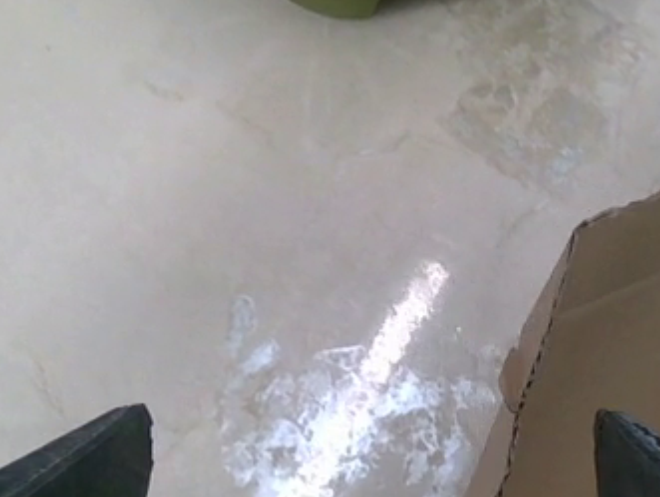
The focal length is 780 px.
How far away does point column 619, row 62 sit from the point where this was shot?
Around 45.8 cm.
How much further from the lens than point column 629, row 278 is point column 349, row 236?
Around 25.8 cm.
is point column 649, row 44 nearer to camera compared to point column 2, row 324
No.
